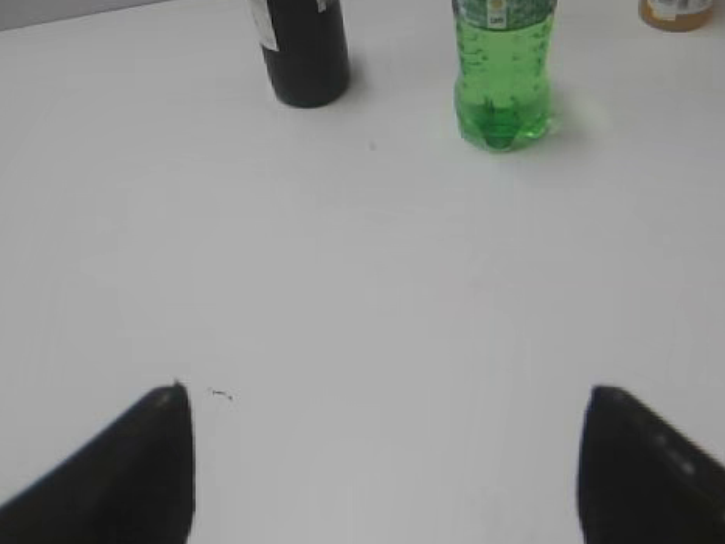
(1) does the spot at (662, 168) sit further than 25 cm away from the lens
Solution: yep
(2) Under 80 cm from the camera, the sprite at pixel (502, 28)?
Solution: yep
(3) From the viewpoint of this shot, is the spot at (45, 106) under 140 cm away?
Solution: yep
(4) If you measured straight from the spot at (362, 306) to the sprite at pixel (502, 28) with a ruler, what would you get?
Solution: 17.3 cm
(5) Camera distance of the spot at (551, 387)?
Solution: 38.0 cm
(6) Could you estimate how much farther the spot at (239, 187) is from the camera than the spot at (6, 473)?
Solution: 11.9 cm
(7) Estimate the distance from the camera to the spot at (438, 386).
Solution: 38.8 cm
